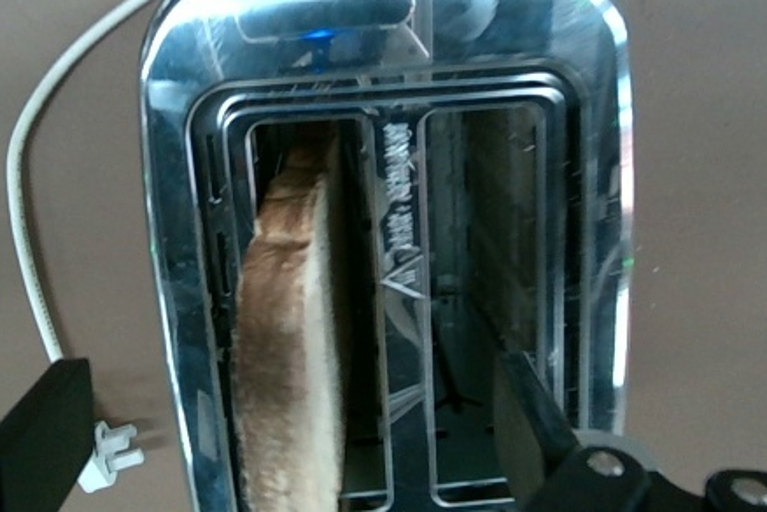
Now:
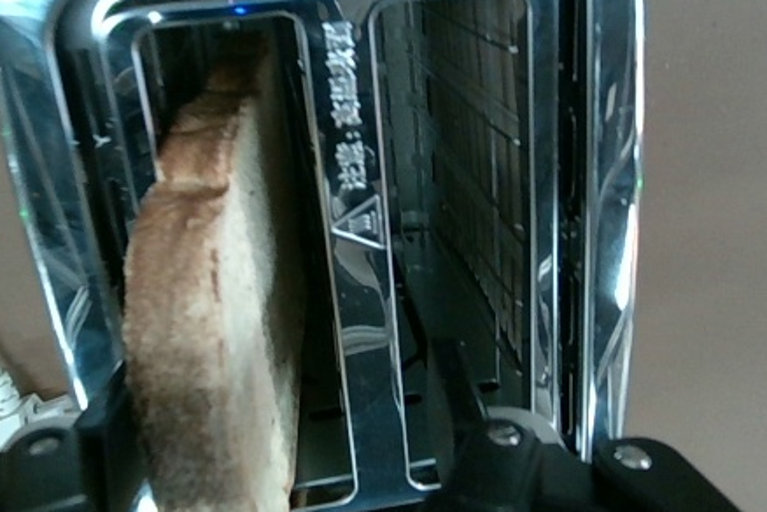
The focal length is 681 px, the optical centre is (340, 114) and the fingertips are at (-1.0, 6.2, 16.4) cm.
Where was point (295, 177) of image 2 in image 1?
[347, 243]
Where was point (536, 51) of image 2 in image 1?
[548, 151]
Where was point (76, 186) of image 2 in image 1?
[195, 235]
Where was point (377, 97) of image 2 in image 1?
[422, 179]
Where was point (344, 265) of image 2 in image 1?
[389, 314]
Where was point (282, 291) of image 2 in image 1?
[338, 332]
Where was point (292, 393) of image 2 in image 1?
[341, 419]
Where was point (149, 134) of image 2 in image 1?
[252, 199]
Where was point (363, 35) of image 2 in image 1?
[414, 135]
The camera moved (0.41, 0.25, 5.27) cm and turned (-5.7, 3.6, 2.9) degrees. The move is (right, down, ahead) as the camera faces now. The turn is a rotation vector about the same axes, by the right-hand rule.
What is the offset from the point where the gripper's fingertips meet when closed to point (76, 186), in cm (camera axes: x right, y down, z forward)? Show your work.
Match in image 1: (195, 235)
Lens distortion: small
With the camera's turn undone = (195, 235) rotated by (5.7, -3.6, -2.9) degrees = (156, 176)
Disparity in x = 156 - 76 = 80 px
Pixels from centre = 156 - 340 = -184 px
Depth = (focal length * move right - pixels from centre * move ahead) / disparity = (681 * 0.41 - (-184) * 5.27) / 80 = (279.21 - (-969.68)) / 80 = 1248.89 / 80 = 15.6 cm
Right of the camera = (x - centre x) * depth / focal length = (76 - 340) * 15.6 / 681 = -6.0 cm
Down from the camera = (y - centre y) * depth / focal length = (186 - 114) * 15.6 / 681 = 1.6 cm
From the fingertips = (right, down, depth) - fingertips = (-6.0, 1.6, 15.6) - (-1.0, 6.2, 16.4) = (-5.0, -4.6, -0.8) cm
Between the fingers? no
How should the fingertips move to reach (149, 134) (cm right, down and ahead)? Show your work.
Match in image 1: (252, 199)
Lens distortion: small
With the camera's turn undone = (252, 199) rotated by (5.7, -3.6, -2.9) degrees = (212, 137)
Disparity in x = 212 - 149 = 63 px
Pixels from centre = 212 - 340 = -128 px
Depth = (focal length * move right - pixels from centre * move ahead) / disparity = (681 * 0.41 - (-128) * 5.27) / 63 = (279.21 - (-674.56)) / 63 = 953.77 / 63 = 15.1 cm
Right of the camera = (x - centre x) * depth / focal length = (149 - 340) * 15.1 / 681 = -4.2 cm
Down from the camera = (y - centre y) * depth / focal length = (134 - 114) * 15.1 / 681 = 0.4 cm
From the fingertips = (right, down, depth) - fingertips = (-4.2, 0.4, 15.1) - (-1.0, 6.2, 16.4) = (-3.2, -5.8, -1.3) cm
Between the fingers? no
